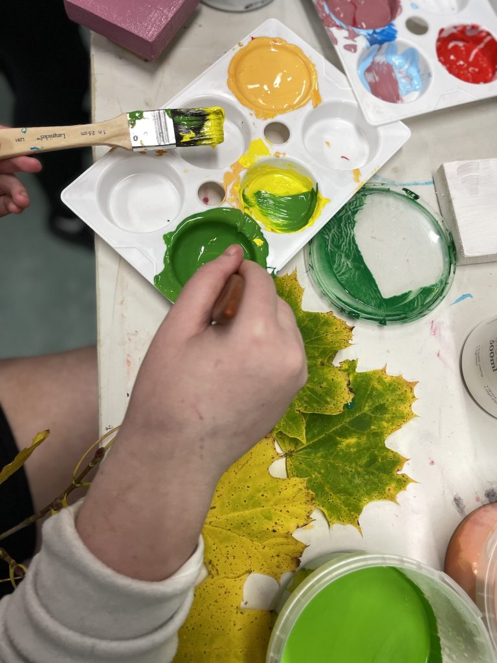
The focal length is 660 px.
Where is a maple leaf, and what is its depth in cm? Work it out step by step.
Location: (319, 359)
Opposite edges: (295, 270), (301, 434)
Size in pixels = √((301 − 295)² + (434 − 270)²) = 164 px
Physical size ≈ 10.1 cm
Distance = focal length × physical size ÷ size in pixels = 660 × 10.1 ÷ 164 = 40.6 cm
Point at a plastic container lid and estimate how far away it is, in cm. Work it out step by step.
Location: (384, 256)
Opposite edges: (307, 259), (453, 253)
Size in pixels = √((453 − 307)² + (259 − 253)²) = 146 px
Physical size ≈ 10.0 cm
Distance = focal length × physical size ÷ size in pixels = 660 × 10.0 ÷ 146 = 45.2 cm
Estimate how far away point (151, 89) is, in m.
0.459
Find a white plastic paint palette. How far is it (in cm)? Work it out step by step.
Location: (200, 170)
Opposite edges: (78, 215), (398, 122)
Size in pixels = √((398 − 78)² + (215 − 122)²) = 333 px
Physical size ≈ 22.8 cm
Distance = focal length × physical size ÷ size in pixels = 660 × 22.8 ÷ 333 = 45.2 cm
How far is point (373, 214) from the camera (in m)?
0.459
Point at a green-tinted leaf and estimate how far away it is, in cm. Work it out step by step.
Location: (353, 447)
Opposite edges: (323, 509), (389, 376)
Size in pixels = √((389 − 323)² + (509 − 376)²) = 148 px
Physical size ≈ 9.1 cm
Distance = focal length × physical size ÷ size in pixels = 660 × 9.1 ÷ 148 = 40.6 cm
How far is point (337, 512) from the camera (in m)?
0.395
